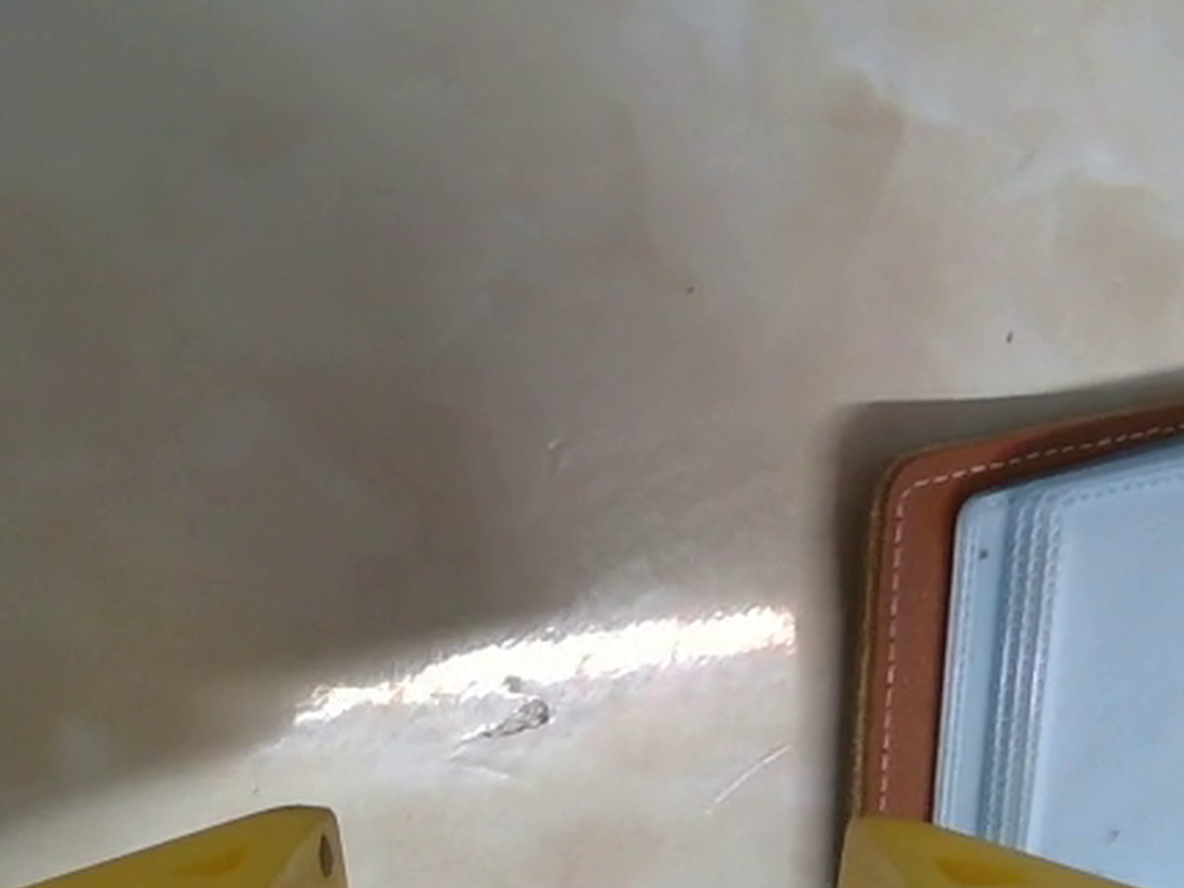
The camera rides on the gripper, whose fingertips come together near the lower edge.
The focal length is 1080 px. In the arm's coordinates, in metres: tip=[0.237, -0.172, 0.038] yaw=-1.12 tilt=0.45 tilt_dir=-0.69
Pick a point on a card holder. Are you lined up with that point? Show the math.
Card holder: at (1179, 683)
Going straight down, the gripper lands at: (496, 728)
Offset right in the image ≈ 0.091 m
Offset up in the image ≈ -0.006 m (as if seen from straight overhead; perspective puts the point's pixel above the landing spot)
Image right, in the arm's axes = (cos(yaw), sin(yaw)) = (cos(-1.12), sin(-1.12)) = (0.436, -0.900)
Image up, in the arm's axes = (-sin(yaw), cos(yaw)) = (0.900, 0.436)
Move = offset right × image right + offset up × image up = 0.091 × (0.436, -0.900) + (-0.006) × (0.900, 0.436) = (0.034, -0.085) m
Goal = tip + move = (0.237, -0.172) + (0.034, -0.085) = (0.271, -0.257) m
Distance to move = √(0.034² + (-0.085)²) = 0.092 m
Lined up (within 0.02 m)? 0.092 ≥ 0.02, so no
